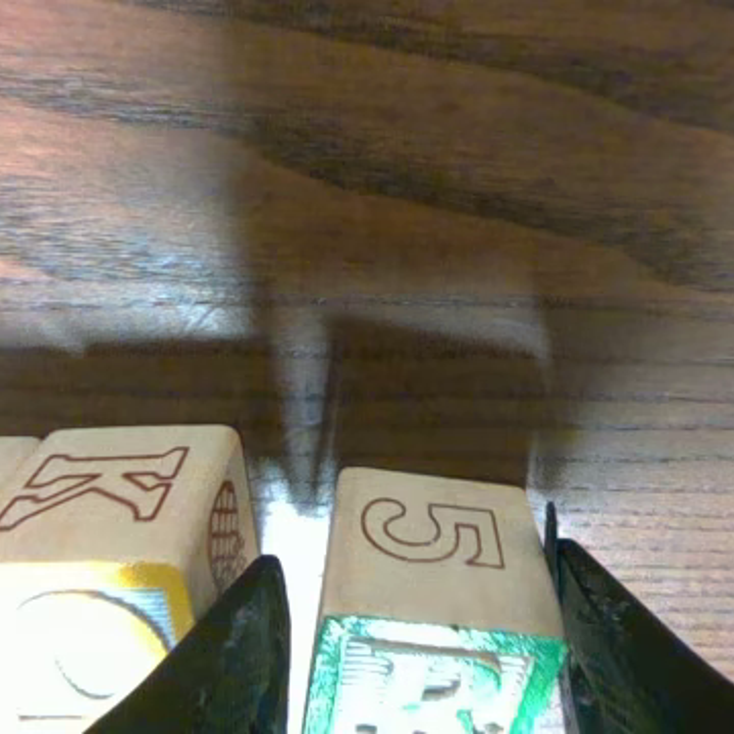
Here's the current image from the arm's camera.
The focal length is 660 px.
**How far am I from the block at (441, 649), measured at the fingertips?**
0.017m

